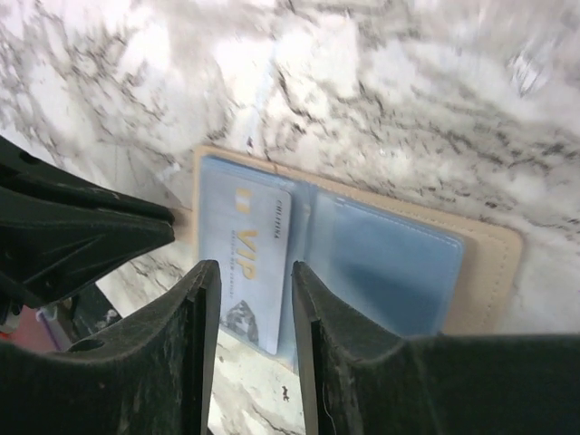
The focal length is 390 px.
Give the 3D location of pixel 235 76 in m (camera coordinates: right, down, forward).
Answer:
(-0.026, -0.068, 0.187)

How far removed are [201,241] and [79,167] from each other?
0.582 feet

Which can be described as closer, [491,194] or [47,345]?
[491,194]

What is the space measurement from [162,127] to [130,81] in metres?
0.043

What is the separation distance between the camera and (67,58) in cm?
29.6

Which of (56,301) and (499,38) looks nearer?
(499,38)

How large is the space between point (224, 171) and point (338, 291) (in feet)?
0.262

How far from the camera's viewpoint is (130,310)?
0.322 metres

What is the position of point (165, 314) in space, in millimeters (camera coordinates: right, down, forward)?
(-29, 23, 90)

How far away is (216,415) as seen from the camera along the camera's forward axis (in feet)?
0.881

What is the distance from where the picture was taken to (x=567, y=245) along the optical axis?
0.387 feet

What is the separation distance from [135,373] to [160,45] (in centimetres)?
20.4

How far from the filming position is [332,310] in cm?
9.5

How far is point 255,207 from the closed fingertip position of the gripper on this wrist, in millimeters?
44

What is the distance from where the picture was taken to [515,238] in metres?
0.126

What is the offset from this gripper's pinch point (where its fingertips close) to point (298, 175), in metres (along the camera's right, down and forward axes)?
(0.017, -0.038, 0.027)

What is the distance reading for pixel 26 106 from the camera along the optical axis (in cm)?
37.7

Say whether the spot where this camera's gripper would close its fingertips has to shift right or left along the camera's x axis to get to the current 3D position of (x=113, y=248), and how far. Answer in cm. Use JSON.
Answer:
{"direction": "left", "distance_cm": 8.2}

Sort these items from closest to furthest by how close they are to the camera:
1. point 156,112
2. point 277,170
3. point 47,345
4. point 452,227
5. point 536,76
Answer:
point 536,76 → point 452,227 → point 277,170 → point 156,112 → point 47,345

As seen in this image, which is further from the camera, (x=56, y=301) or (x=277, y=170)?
(x=56, y=301)

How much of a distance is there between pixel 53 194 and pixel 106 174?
0.104 m

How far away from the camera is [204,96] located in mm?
204

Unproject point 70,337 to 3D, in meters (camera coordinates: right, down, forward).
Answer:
(-0.253, 0.138, 0.435)

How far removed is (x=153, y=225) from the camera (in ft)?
0.691

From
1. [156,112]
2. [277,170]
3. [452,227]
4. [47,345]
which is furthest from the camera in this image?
[47,345]

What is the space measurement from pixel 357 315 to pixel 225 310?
134 mm

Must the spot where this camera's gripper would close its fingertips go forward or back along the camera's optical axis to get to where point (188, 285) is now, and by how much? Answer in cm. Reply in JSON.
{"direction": "back", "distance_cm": 3.4}
